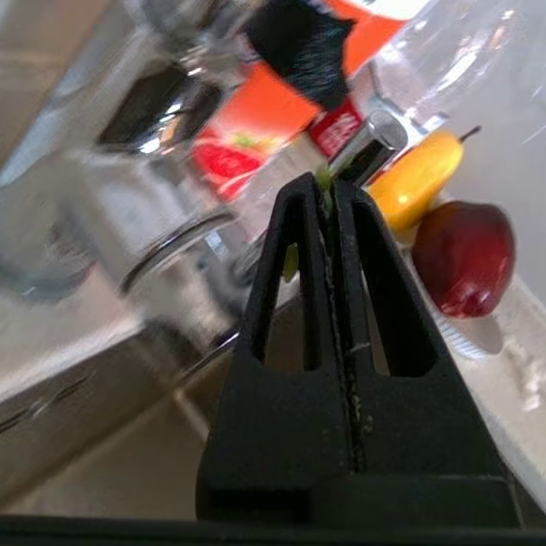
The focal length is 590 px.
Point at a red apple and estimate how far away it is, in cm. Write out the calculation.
Pixel: (466, 244)
Edge pixels: (456, 316), (468, 203)
Apparent size = sqrt((468 - 456)^2 + (316 - 203)^2) = 114 px
Real size ≈ 8.8 cm
Distance from the camera = focal length * real size / apparent size = 590 * 8.8 / 114 = 45.5 cm
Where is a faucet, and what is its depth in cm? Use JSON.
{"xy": [96, 198], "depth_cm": 17.4}
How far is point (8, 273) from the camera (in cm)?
20.8
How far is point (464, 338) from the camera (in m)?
0.435
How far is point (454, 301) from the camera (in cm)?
43.2
